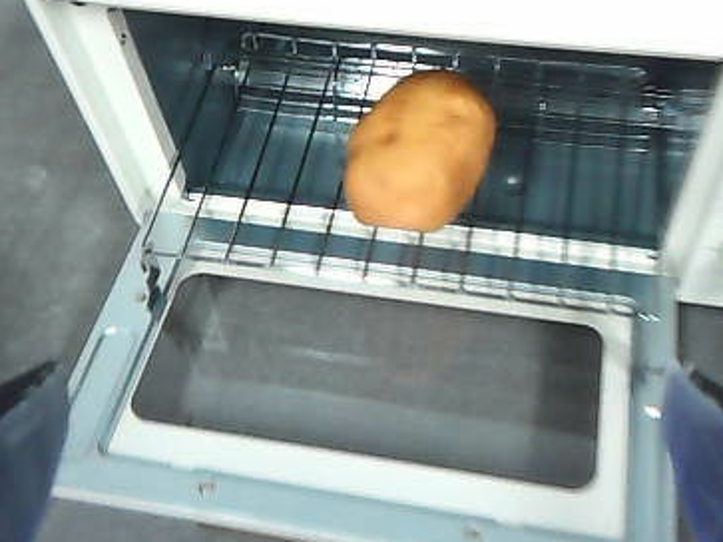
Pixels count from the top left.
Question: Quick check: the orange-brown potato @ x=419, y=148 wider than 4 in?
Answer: no

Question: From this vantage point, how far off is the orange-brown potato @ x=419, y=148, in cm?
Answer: 39.9 cm

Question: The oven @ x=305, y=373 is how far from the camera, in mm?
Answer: 480 mm

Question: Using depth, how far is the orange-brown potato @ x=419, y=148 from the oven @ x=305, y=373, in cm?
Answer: 15.2 cm

